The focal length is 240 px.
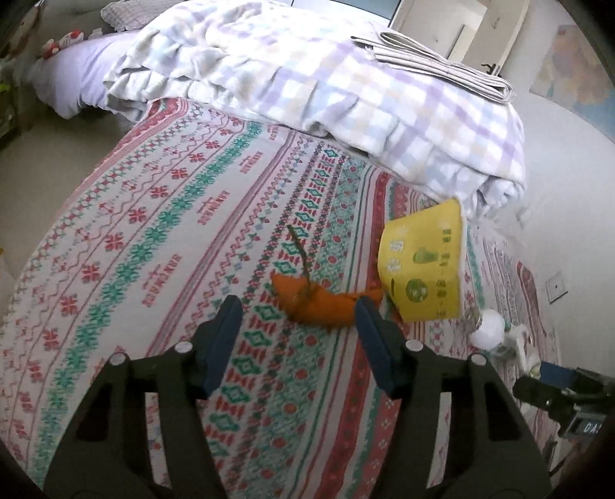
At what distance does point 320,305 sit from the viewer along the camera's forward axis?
5.21 inches

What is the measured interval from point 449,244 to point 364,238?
3.12 inches

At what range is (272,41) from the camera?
21.3cm

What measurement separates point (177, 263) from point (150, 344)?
54 millimetres

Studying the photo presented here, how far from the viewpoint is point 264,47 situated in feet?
0.692

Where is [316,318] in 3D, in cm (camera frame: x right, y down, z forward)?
(1.1, 4.5, 13.3)

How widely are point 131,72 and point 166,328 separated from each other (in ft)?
1.246

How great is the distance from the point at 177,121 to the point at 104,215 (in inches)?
5.89

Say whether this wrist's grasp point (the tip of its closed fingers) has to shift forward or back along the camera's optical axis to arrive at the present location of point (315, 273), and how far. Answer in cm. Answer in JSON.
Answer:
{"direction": "forward", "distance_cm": 3.3}

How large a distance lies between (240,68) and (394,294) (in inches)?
10.43

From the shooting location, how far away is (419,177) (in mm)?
233

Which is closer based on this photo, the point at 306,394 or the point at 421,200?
the point at 306,394

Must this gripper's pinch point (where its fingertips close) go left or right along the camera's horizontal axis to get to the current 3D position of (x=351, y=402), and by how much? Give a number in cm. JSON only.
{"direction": "right", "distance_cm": 3.1}

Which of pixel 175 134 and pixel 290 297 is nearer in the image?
pixel 290 297

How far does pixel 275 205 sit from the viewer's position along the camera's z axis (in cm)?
19.1

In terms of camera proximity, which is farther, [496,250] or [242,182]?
[496,250]

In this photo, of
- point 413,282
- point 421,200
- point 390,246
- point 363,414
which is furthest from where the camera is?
point 421,200

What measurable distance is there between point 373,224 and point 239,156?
0.476 ft

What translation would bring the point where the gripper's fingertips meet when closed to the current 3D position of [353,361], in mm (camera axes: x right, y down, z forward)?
(34, 40, 0)

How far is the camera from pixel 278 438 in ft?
0.299

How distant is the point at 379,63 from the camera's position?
7.55 inches

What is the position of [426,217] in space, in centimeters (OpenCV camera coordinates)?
(10.4, -2.0, 17.1)

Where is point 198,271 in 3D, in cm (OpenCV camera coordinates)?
(-6.2, 1.9, 13.7)

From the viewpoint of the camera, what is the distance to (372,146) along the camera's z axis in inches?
7.90

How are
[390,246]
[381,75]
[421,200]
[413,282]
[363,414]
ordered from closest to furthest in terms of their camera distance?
[363,414]
[413,282]
[390,246]
[381,75]
[421,200]

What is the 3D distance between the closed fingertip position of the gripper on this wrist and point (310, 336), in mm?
24

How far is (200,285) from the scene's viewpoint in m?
0.132
